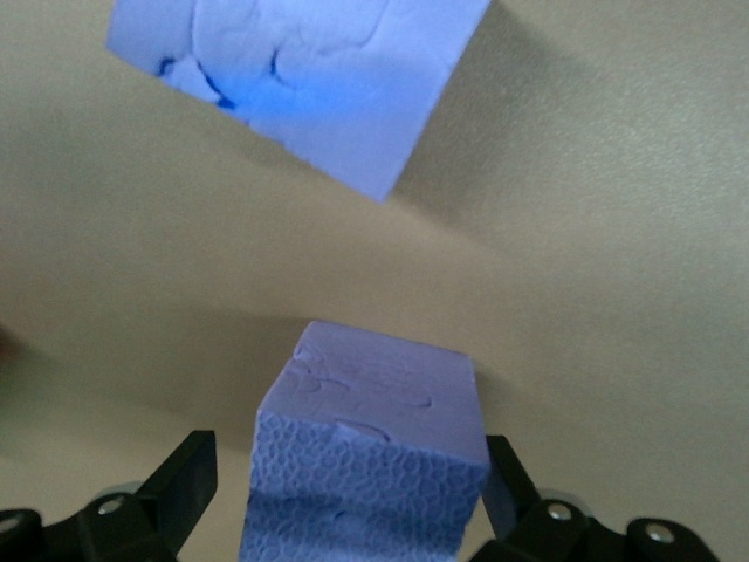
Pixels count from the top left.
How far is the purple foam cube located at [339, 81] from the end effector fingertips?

12.9cm

